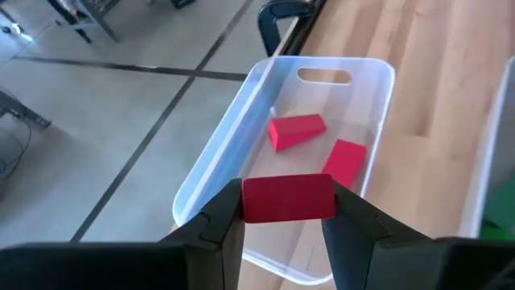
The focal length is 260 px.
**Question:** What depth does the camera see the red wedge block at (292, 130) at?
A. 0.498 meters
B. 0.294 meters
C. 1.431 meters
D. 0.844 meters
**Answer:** B

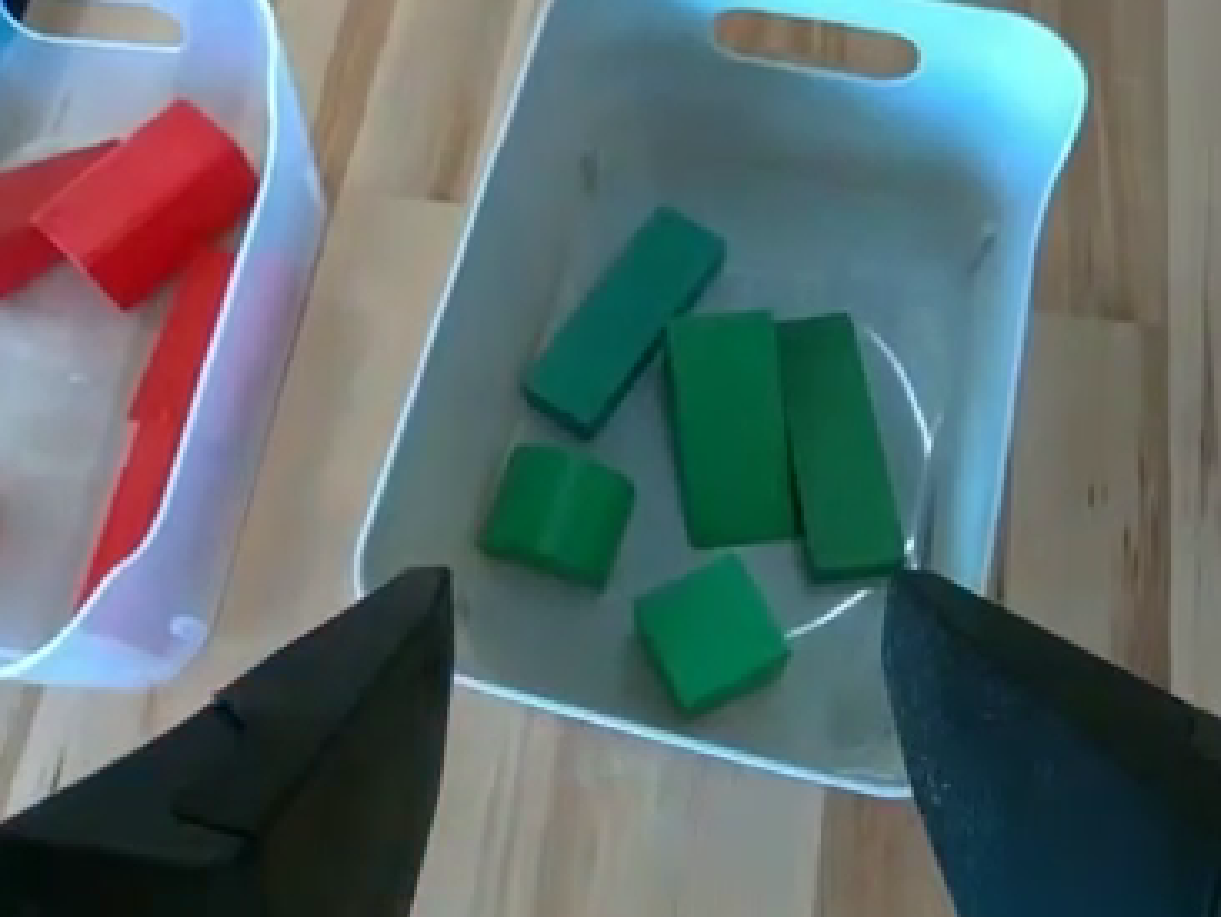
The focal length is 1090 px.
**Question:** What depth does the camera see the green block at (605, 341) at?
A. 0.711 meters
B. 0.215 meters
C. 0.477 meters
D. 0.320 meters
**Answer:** D

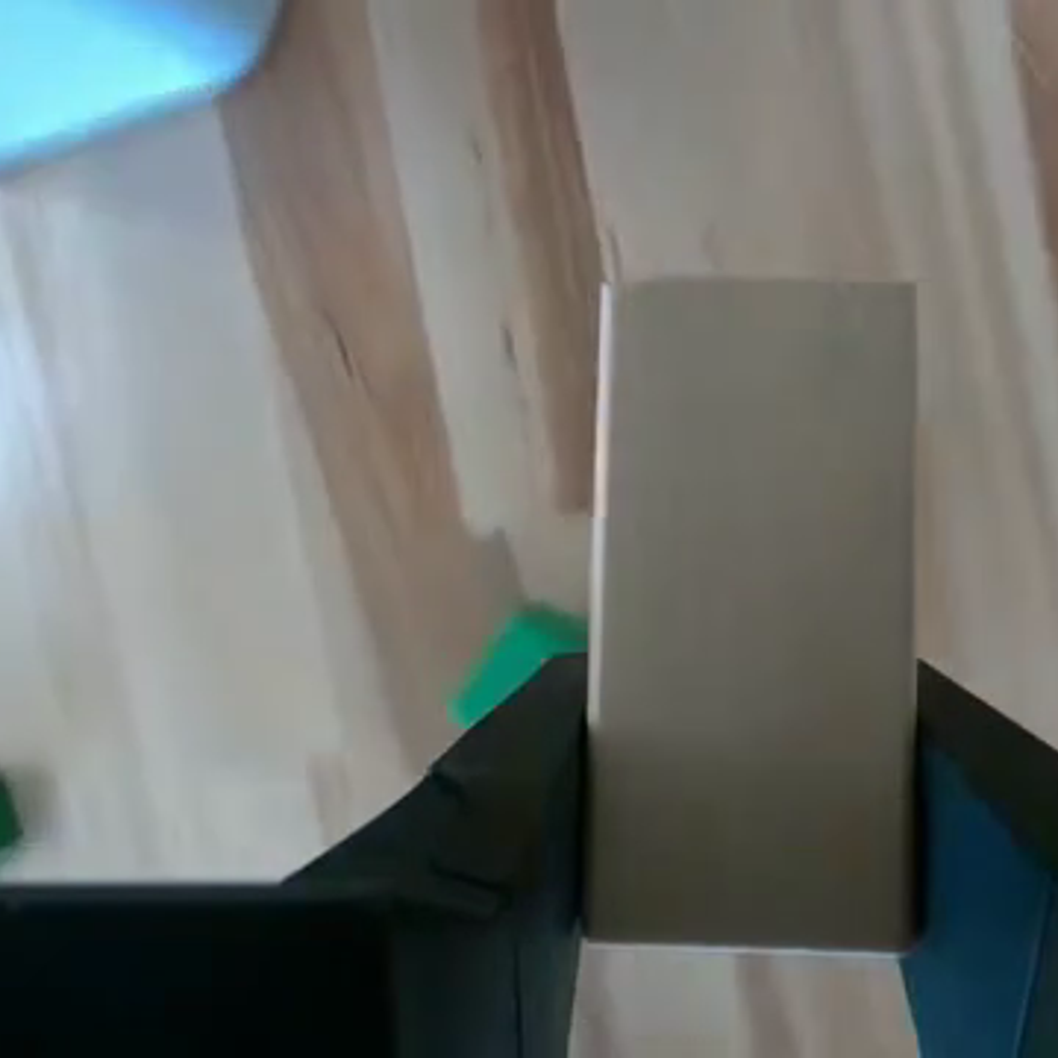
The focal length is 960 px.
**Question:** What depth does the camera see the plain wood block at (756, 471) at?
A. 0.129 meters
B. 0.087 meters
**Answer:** B

